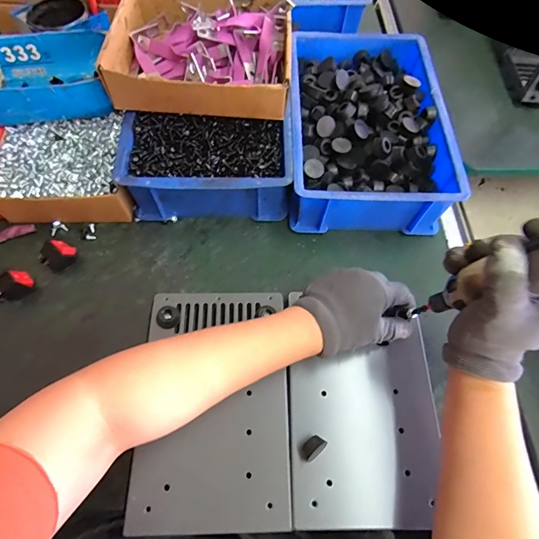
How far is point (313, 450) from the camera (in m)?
0.330
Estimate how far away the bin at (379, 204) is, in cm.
49.8
